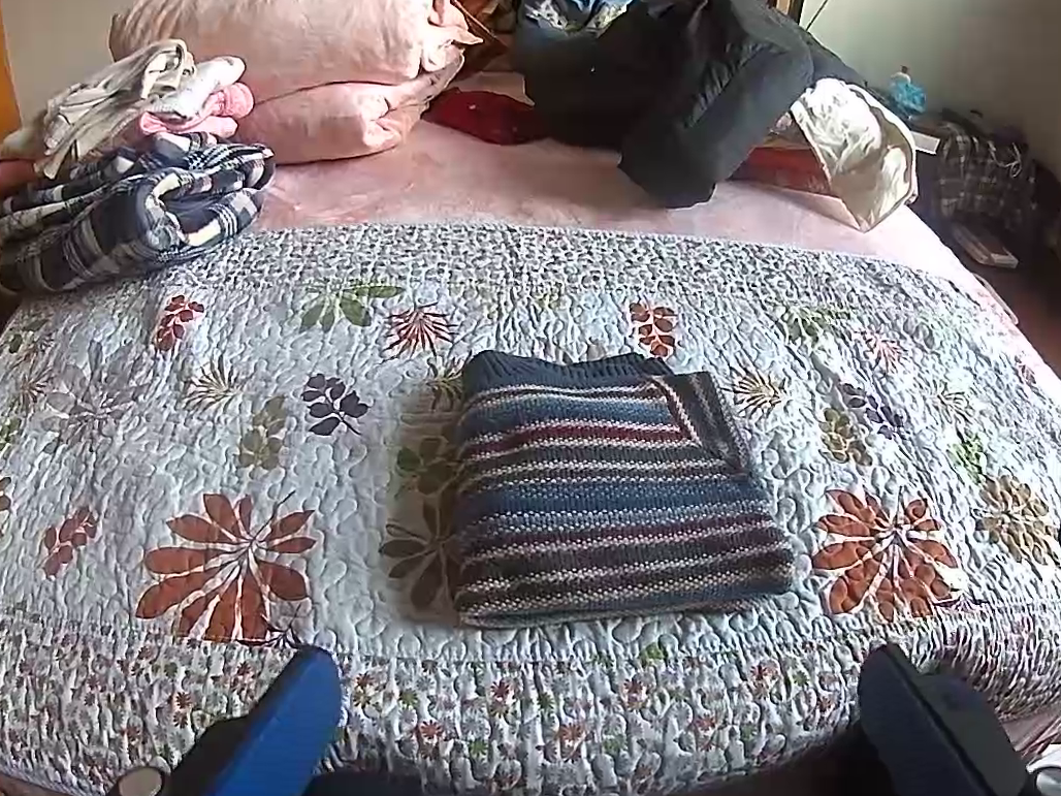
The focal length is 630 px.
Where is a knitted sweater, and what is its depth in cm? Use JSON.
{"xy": [609, 494], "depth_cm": 49.9}
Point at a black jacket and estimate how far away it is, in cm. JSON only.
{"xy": [684, 84], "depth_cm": 85.1}
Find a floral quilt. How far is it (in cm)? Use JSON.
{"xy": [191, 475], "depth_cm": 51.9}
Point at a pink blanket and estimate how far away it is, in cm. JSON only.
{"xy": [375, 13], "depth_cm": 75.8}
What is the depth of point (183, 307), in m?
0.659
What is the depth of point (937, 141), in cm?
179.8
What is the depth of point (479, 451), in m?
0.512
